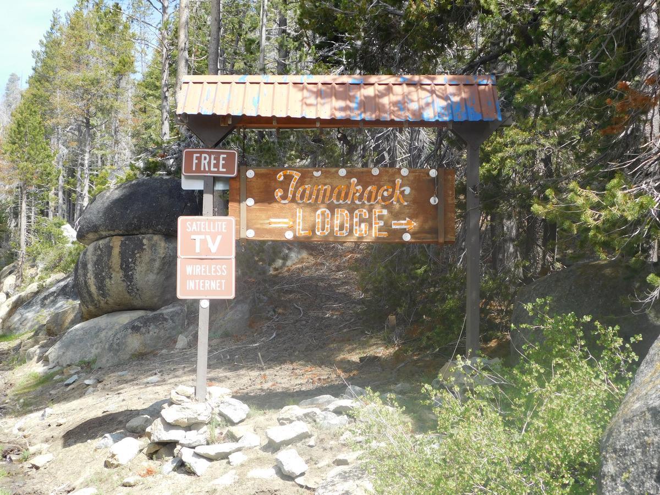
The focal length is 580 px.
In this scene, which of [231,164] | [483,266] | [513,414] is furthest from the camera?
[483,266]

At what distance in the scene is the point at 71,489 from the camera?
632 centimetres

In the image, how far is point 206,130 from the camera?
709 cm

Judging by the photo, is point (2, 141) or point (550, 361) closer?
point (550, 361)

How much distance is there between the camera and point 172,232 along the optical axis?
42.3ft

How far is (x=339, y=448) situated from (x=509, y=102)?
590 cm

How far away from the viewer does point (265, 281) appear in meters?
13.8

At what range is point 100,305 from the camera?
13211 millimetres

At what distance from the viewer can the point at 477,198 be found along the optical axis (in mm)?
7102

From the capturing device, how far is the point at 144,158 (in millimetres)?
15148

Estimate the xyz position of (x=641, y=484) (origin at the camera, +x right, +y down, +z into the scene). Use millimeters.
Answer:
(1517, 1155, 2844)

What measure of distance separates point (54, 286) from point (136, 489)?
15.8m

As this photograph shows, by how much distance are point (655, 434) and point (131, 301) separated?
11.7 m

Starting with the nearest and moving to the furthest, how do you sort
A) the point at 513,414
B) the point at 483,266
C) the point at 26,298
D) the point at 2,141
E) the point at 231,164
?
the point at 513,414, the point at 231,164, the point at 483,266, the point at 26,298, the point at 2,141

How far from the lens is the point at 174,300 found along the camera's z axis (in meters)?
13.0

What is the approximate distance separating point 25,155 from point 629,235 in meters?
27.6

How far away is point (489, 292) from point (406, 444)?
4979mm

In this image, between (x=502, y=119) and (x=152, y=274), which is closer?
(x=502, y=119)

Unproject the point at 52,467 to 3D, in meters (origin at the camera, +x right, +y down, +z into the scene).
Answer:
(-3.38, 2.68, 7.11)

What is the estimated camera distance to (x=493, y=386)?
5957 millimetres

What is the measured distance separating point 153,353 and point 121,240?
2.77 metres

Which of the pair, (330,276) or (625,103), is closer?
(625,103)

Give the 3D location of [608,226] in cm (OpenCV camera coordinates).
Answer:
(246, -18, 515)
